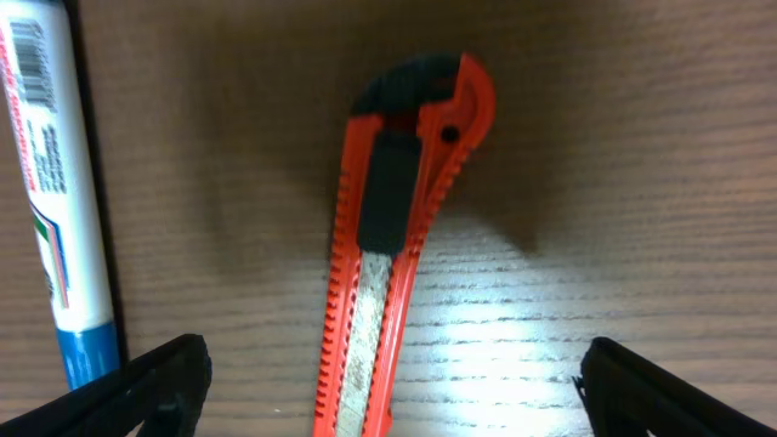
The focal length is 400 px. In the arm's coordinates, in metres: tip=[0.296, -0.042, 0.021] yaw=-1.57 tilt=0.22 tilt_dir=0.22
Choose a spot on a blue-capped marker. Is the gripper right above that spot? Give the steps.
Blue-capped marker: pixel (37, 44)
Where the gripper would land: (392, 312)
Error right in the image ~ -0.092 m
Error up in the image ~ 0.074 m
Image right, in the arm's axes = (cos(yaw), sin(yaw)) = (cos(-1.57), sin(-1.57)) = (0.001, -1.000)
Image up, in the arm's axes = (-sin(yaw), cos(yaw)) = (1.000, 0.001)
Move = error right * image right + error up * image up = -0.092 * (0.001, -1.000) + 0.074 * (1.000, 0.001) = (0.074, 0.092) m
New position = tip + move = (0.296, -0.042) + (0.074, 0.092) = (0.370, 0.050) m
Distance to move = sqrt(0.074**2 + 0.092**2) = 0.118 m
Lined up (within 0.02 m)? 0.118 >= 0.02, so no
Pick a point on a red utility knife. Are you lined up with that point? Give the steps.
Red utility knife: pixel (421, 114)
Where the gripper would land: (392, 312)
Error right in the image ~ 0.007 m
Error up in the image ~ 0.057 m
Image right, in the arm's axes = (cos(yaw), sin(yaw)) = (cos(-1.57), sin(-1.57)) = (0.001, -1.000)
Image up, in the arm's axes = (-sin(yaw), cos(yaw)) = (1.000, 0.001)
Move = error right * image right + error up * image up = 0.007 * (0.001, -1.000) + 0.057 * (1.000, 0.001) = (0.057, -0.007) m
New position = tip + move = (0.296, -0.042) + (0.057, -0.007) = (0.353, -0.049) m
Distance to move = sqrt(0.057**2 + (-0.007)**2) = 0.057 m
Lined up (within 0.02 m)? 0.057 >= 0.02, so no
